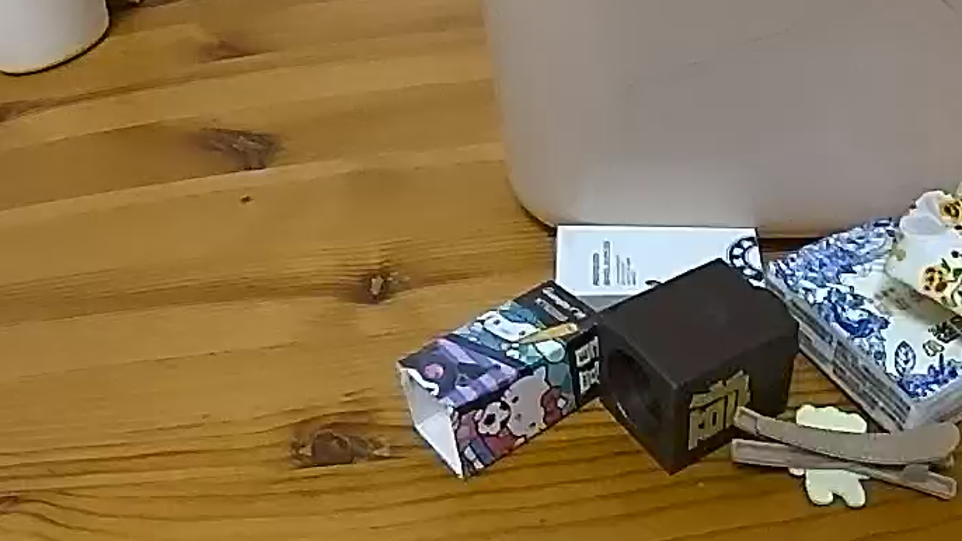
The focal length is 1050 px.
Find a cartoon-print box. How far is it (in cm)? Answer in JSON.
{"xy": [499, 379], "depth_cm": 25.1}
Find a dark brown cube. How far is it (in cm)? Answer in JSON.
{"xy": [697, 363], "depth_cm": 24.2}
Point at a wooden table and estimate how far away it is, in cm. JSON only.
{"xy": [135, 265], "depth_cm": 32.0}
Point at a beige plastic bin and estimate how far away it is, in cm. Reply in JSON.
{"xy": [849, 41], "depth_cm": 25.8}
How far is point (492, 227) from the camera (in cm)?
32.9
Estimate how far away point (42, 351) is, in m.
0.292
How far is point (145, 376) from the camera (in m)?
0.284
